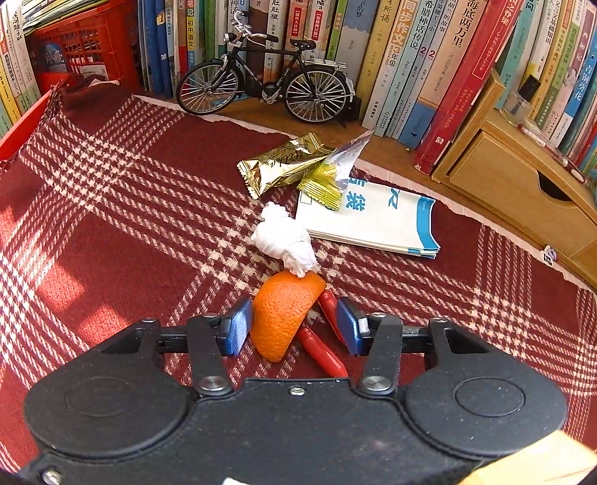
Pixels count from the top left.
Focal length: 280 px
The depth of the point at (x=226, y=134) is 25 centimetres.
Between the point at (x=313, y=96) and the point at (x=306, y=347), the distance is 23 centimetres.
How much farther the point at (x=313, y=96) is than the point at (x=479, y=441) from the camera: 22 centimetres.
